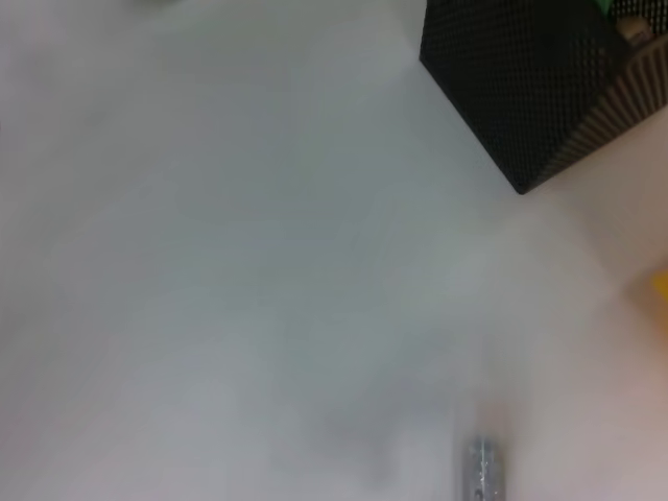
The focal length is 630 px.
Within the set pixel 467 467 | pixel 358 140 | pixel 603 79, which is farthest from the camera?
pixel 358 140

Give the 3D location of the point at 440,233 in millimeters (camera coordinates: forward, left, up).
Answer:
(242, -38, 7)

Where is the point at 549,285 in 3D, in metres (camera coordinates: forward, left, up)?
(0.236, -0.077, -0.012)

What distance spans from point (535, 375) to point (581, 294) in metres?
0.034

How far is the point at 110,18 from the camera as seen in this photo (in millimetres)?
270

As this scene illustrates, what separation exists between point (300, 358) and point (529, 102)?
4.70 inches

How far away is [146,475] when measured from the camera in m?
0.229

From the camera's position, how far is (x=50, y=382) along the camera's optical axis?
23.9 cm

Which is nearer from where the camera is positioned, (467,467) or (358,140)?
(467,467)

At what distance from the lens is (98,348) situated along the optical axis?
0.240 metres

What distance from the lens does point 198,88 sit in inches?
10.27

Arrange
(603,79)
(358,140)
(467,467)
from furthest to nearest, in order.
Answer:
1. (358,140)
2. (467,467)
3. (603,79)

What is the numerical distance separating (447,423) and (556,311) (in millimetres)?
57

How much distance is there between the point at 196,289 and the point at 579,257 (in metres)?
0.145

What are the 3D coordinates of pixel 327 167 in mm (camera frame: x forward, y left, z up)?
(250, 5, 34)

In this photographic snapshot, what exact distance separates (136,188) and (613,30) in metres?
0.182

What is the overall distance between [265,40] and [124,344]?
135mm

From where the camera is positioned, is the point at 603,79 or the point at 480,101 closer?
the point at 603,79

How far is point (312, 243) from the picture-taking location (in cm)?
24.4

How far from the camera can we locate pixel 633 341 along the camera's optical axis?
0.230 metres

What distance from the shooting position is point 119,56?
0.266 m

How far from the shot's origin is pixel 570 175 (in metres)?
0.244
